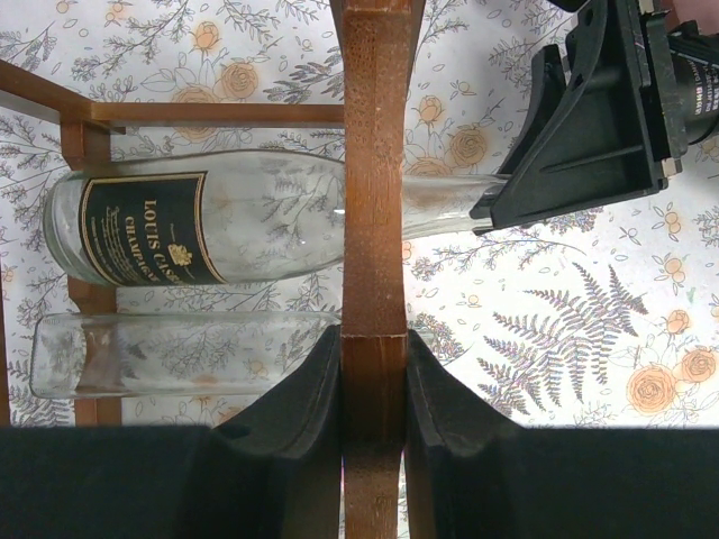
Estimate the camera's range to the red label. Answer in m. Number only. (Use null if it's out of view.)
null
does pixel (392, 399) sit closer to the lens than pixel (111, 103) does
yes
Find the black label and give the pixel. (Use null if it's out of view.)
(147, 229)
